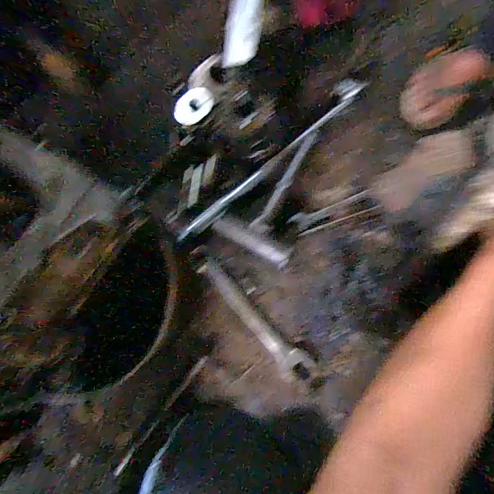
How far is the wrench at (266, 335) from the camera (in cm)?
58.5
